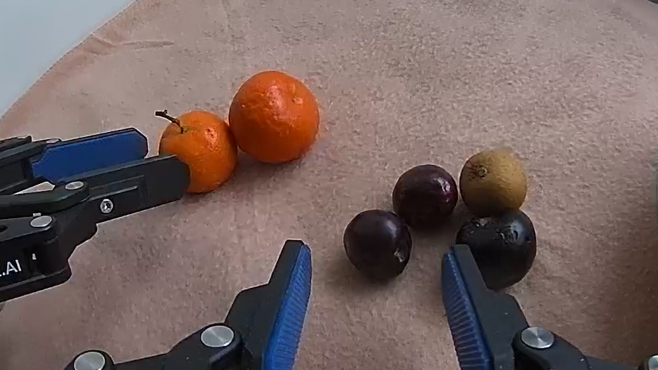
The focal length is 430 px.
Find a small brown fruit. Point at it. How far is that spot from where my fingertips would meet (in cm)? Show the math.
Where the fingertips would meet: at (374, 265), depth: about 12.9 cm
Small brown fruit: at (491, 182), depth: about 14.5 cm
Forward = object depth - fingertip depth = 14.5 - 12.9 = 1.6 cm
Right of the fingertips: about 4.1 cm
Down from the fingertips: about -2.4 cm
Straight-line distance = sqrt(forward^2 + right^2 + down^2) = sqrt(1.6^2 + 4.1^2 + (-2.4)^2) = 5.0 cm
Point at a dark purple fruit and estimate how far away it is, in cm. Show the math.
Pixel: (378, 239)
Edges: (349, 223), (407, 262)
Size in the image = sqrt((407 - 349)^2 + (262 - 223)^2) = 70 px
Actual size: about 2.4 cm
Distance = focal length * actual size / size in the image = 430 * 2.4 / 70 = 14.7 cm
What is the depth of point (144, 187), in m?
0.146
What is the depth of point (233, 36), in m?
0.268
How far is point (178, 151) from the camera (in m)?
0.175
